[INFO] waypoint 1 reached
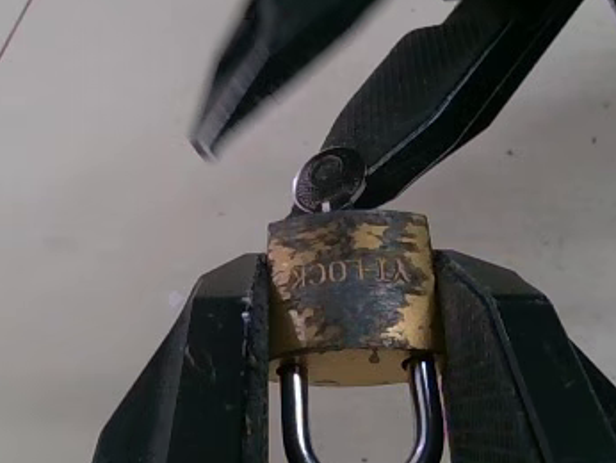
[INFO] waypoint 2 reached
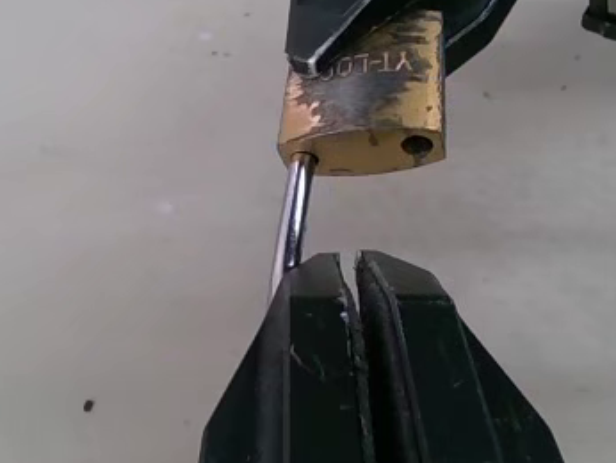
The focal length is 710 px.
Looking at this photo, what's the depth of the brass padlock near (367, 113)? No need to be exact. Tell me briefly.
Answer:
10 cm.
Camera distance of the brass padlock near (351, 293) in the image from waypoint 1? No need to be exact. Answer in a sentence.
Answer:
That's 9 cm.
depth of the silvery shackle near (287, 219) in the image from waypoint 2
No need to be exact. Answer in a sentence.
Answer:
The silvery shackle near (287, 219) in the image from waypoint 2 sits about 11 cm away.
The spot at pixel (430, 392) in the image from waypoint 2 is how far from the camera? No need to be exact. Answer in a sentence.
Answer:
It's 7 cm away.
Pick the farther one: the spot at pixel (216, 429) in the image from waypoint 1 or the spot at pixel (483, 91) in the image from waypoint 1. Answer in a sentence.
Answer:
I'd go with the spot at pixel (483, 91) in the image from waypoint 1.
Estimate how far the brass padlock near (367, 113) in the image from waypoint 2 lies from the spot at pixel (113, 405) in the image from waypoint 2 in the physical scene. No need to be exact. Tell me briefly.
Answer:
Roughly 12 cm.
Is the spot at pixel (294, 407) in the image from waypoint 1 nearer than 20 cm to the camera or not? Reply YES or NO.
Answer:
YES
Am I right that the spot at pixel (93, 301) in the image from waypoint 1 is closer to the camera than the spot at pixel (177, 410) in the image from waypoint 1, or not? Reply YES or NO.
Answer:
NO
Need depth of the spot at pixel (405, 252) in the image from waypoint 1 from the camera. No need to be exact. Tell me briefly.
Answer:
Maybe 9 cm.
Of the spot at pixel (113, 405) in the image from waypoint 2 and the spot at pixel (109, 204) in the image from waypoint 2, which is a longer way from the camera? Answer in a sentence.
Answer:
My answer is the spot at pixel (109, 204) in the image from waypoint 2.
